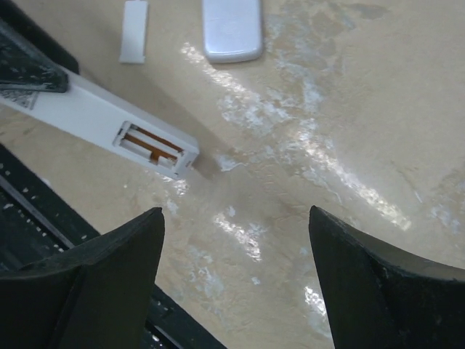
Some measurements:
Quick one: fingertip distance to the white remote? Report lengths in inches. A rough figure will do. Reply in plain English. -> 7 in from the fingertips.
